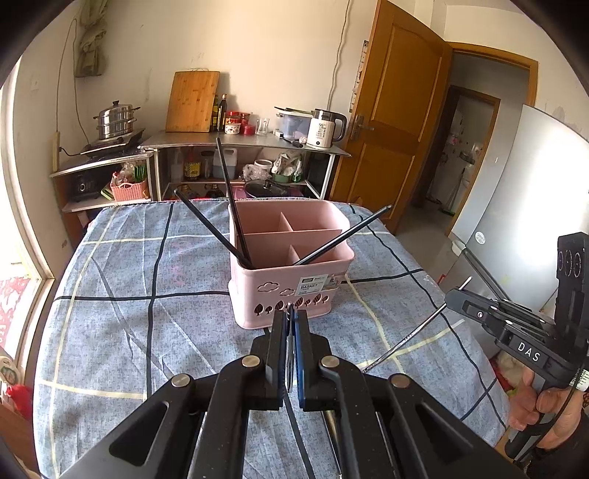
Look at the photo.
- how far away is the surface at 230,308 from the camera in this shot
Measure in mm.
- 317mm.
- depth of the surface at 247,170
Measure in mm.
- 1453mm from the camera.
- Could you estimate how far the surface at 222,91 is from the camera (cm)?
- Approximately 115.1cm.
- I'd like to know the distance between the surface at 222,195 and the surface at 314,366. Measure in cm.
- roughly 161.1cm
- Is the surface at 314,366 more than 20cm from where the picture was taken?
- no
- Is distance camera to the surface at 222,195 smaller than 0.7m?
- no
